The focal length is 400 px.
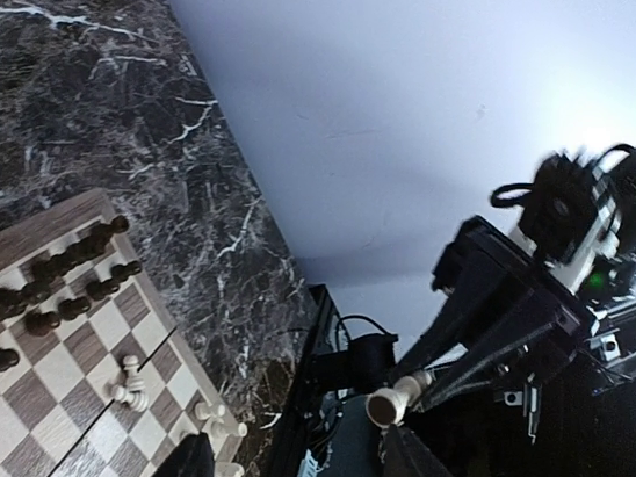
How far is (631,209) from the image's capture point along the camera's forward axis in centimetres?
19.3

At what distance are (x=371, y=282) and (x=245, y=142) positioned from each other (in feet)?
1.196

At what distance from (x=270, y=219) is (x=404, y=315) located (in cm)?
35.4

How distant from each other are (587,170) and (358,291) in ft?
2.239

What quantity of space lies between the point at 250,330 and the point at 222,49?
47.8 centimetres

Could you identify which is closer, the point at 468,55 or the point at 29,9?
the point at 29,9

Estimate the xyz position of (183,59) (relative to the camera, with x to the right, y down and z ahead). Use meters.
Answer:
(-0.199, -0.271, 0.537)

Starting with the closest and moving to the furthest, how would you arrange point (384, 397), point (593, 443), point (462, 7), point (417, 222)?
point (384, 397) < point (462, 7) < point (417, 222) < point (593, 443)

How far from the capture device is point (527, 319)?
0.582ft

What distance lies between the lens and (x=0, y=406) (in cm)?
16.6

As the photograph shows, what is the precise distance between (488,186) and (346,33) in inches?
14.09

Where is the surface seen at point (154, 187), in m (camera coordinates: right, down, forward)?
(-0.177, -0.056, 0.407)

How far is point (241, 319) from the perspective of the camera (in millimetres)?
493

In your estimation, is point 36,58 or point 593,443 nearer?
point 36,58

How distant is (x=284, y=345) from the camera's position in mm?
578

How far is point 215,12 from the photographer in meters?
0.607

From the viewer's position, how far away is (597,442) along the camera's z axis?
304.2 cm

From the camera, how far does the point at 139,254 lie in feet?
1.172

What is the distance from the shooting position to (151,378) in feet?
0.955

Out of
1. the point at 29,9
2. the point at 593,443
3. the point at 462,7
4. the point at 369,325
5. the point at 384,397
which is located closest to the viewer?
the point at 384,397

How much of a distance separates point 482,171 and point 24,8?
0.697 metres

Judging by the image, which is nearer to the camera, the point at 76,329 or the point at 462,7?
the point at 76,329

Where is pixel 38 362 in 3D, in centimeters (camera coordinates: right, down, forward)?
(-17.7, 8.0, 20.2)
